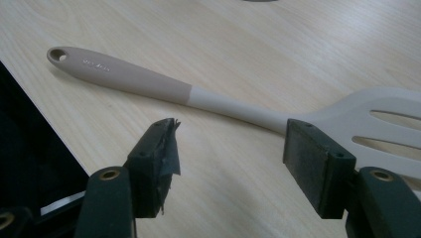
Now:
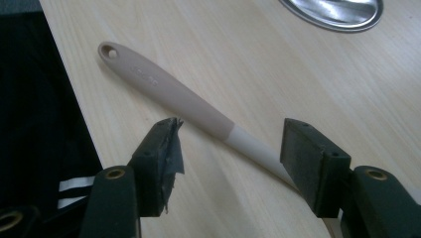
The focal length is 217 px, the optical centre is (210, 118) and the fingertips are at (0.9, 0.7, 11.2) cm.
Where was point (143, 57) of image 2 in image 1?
[92, 52]
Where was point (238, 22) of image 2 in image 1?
[177, 11]
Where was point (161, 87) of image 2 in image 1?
[115, 72]
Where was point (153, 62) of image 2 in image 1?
[102, 53]
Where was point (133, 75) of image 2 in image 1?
[86, 68]
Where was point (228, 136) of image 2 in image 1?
[189, 97]
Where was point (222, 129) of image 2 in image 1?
[183, 93]
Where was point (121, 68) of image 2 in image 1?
[73, 65]
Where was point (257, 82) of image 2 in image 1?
[207, 53]
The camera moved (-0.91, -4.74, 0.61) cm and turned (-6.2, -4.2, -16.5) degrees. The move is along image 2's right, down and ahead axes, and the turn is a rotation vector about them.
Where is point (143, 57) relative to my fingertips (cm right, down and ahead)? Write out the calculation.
Same point in image 1: (92, 52)
Lens distortion: small
Without the rotation = (92, 52) rotated by (6.2, 4.2, 16.5) degrees = (134, -1)
Shift in y = -1 - 57 = -58 px
Pixels from centre = -1 - 118 = -119 px
Depth = (focal length * move down - pixels from centre * move ahead) / shift = (217 * (-4.74) - (-119) * 0.61) / (-58) = (-1028.58 - (-72.59)) / (-58) = -955.99 / (-58) = 16.5 cm
Right of the camera = (x - centre x) * depth / focal length = (143 - 210) * 16.5 / 217 = -5.1 cm
Down from the camera = (y - centre y) * depth / focal length = (57 - 118) * 16.5 / 217 = -4.6 cm
From the fingertips = (right, down, depth) - fingertips = (-5.1, -4.6, 16.5) - (0.9, 0.7, 11.2) = (-6.0, -5.3, 5.3) cm
Between the fingers? no
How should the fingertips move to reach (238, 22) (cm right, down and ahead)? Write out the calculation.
Same point in image 1: (177, 11)
Lens distortion: small
Without the rotation = (177, 11) rotated by (6.2, 4.2, 16.5) degrees = (228, -22)
Shift in y = -22 - 22 = -44 px
Pixels from centre = -22 - 118 = -140 px
Depth = (focal length * move down - pixels from centre * move ahead) / shift = (217 * (-4.74) - (-140) * 0.61) / (-44) = (-1028.58 - (-85.4)) / (-44) = -943.18 / (-44) = 21.4 cm
Right of the camera ≈ 2.9 cm
Down from the camera ≈ -9.7 cm
From the fingertips = (right, down, depth) - fingertips = (2.9, -9.7, 21.4) - (0.9, 0.7, 11.2) = (2.0, -10.4, 10.2) cm
Between the fingers? no
